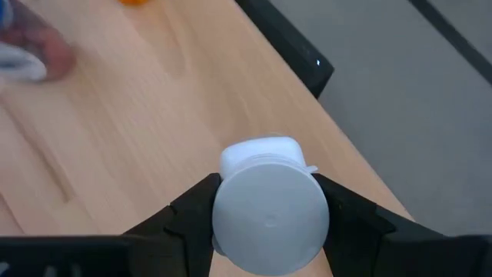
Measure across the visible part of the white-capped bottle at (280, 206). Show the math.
True size ≈ 3.8 cm
Edges: (213, 206), (327, 206)
Size in the image = 327 - 213 = 114 px
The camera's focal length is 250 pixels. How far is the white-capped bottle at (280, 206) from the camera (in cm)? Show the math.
Distance = focal length · true size / size in the image = 250 · 3.8 / 114 = 8.3 cm
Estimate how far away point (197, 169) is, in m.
0.20
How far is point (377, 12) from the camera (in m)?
1.12
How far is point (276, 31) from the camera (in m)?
0.77
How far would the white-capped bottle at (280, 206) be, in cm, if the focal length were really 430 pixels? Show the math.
Distance = focal length · true size / size in the image = 430 · 3.8 / 114 = 14.3 cm
